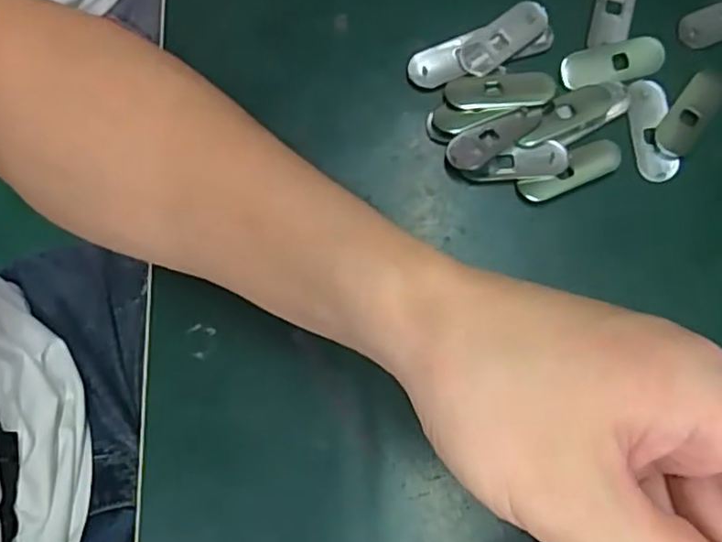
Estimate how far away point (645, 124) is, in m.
0.294
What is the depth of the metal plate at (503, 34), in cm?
30.3
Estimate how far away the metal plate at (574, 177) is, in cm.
29.0
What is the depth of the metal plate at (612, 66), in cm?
30.1
